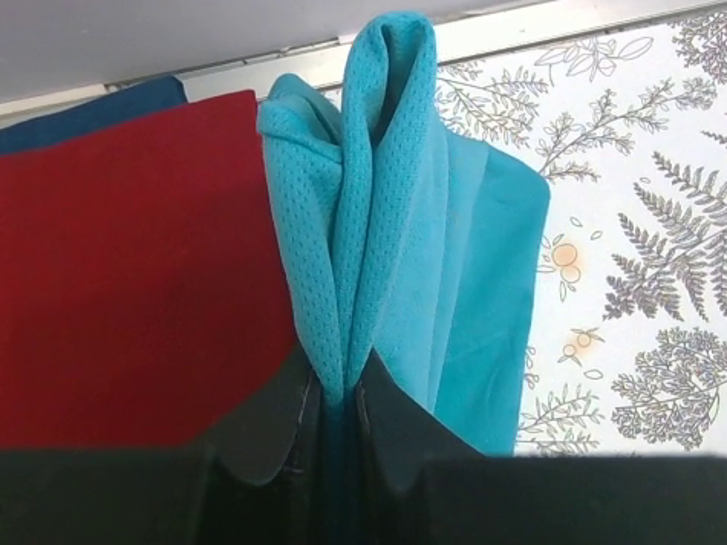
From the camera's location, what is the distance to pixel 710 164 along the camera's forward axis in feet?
1.027

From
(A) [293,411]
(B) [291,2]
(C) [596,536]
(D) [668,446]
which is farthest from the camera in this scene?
(D) [668,446]

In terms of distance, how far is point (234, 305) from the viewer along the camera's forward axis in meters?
0.261

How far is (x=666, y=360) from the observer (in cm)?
30.4

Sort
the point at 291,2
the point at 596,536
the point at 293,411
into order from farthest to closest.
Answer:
the point at 291,2, the point at 293,411, the point at 596,536

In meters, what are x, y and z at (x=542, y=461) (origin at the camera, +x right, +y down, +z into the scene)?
(0.010, 0.011, 0.034)

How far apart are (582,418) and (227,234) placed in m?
0.194

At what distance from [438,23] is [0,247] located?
0.241m

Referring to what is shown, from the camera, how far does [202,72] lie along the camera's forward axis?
0.303 meters

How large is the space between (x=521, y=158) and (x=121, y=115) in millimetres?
197

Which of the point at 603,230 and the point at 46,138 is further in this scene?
the point at 603,230

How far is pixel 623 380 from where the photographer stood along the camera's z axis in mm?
302

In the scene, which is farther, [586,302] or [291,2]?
[586,302]

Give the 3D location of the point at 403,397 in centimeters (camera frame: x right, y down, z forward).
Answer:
(0.7, 2.1, 10.1)

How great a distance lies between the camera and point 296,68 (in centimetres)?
30.8

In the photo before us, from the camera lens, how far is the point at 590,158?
12.22 inches

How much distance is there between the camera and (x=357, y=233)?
0.352ft

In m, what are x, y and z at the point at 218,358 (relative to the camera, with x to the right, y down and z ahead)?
(-0.063, 0.037, 0.258)

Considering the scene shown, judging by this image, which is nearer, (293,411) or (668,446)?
(293,411)

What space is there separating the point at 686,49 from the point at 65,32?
30.4 cm

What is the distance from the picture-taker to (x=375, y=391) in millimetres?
104

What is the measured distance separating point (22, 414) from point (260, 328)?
115 millimetres

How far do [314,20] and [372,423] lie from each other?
24.8 centimetres
